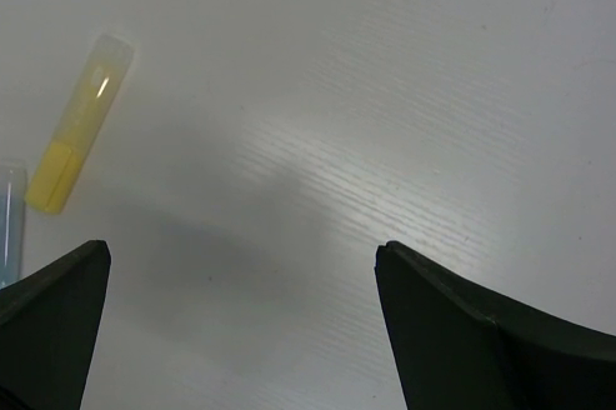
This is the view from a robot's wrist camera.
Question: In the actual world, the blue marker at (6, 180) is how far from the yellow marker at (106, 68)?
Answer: approximately 9.5 centimetres

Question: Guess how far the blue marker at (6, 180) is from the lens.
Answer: approximately 30.8 centimetres

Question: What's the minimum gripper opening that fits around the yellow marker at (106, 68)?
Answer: approximately 2.3 centimetres

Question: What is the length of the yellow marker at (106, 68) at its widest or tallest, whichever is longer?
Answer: approximately 11.5 centimetres

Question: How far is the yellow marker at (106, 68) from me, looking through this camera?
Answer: approximately 30.5 centimetres

